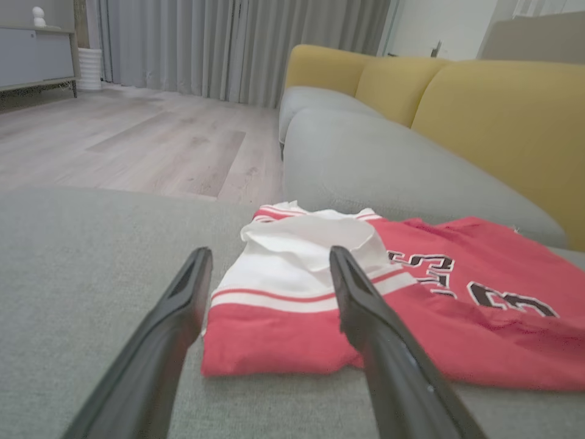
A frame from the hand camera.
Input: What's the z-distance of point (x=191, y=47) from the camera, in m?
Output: 3.16 m.
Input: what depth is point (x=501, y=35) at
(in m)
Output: 1.49 m.
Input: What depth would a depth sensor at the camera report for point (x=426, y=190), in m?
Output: 0.63 m.
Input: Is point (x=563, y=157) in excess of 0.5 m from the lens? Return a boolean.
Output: True
